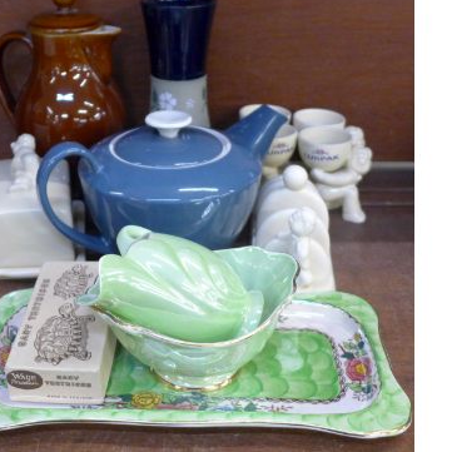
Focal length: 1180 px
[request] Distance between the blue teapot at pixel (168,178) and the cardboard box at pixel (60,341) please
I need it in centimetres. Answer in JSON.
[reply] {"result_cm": 18.3}
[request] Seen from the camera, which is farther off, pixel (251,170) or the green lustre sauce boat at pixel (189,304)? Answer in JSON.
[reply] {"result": "pixel (251,170)"}
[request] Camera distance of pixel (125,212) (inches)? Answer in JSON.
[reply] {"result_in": 40.7}
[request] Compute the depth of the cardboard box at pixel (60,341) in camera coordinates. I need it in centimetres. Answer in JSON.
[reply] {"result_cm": 93.3}
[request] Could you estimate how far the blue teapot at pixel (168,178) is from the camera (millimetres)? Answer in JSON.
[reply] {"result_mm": 1030}
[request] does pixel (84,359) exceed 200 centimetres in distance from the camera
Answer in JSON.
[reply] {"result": false}
